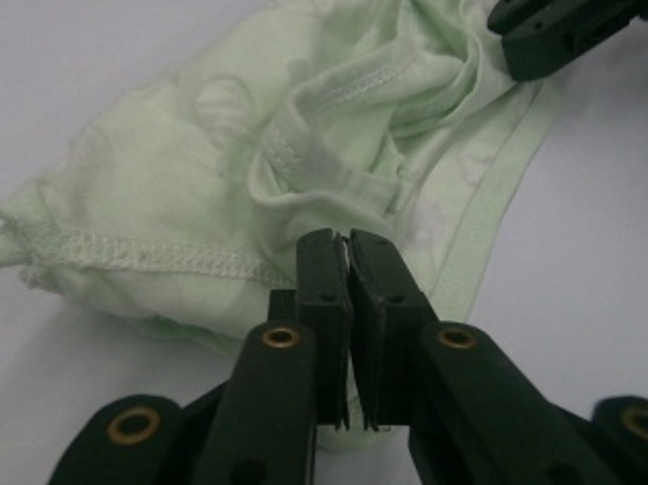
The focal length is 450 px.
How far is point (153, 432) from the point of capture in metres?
0.054

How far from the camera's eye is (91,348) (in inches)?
4.49

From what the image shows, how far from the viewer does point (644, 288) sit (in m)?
0.146

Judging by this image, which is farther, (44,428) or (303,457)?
(44,428)

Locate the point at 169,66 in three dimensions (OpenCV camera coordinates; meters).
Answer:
(-0.065, -0.074, 0.182)

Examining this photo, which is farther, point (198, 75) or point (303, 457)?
point (198, 75)

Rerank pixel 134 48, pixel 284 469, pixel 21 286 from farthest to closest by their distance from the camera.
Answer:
pixel 134 48
pixel 21 286
pixel 284 469

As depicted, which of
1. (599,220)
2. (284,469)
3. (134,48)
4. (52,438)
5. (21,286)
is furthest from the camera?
(134,48)

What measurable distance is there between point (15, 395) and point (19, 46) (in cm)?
15.4

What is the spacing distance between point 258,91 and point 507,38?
0.105 m

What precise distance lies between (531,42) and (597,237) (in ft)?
0.237

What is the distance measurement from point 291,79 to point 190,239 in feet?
0.181

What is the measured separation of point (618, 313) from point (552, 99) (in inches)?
3.97

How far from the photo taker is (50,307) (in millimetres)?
119

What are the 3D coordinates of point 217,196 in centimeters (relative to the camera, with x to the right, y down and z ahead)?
(-2.3, -1.0, 9.5)

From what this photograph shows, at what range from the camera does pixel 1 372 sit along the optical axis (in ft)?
0.353

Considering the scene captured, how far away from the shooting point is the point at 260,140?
4.13 inches

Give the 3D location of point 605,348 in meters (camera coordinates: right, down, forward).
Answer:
(0.081, 0.030, 0.133)

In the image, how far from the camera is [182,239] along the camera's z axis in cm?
8.8

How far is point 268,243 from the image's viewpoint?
99 millimetres

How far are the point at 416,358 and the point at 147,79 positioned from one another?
0.161 m

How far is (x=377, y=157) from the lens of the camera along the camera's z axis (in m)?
0.145
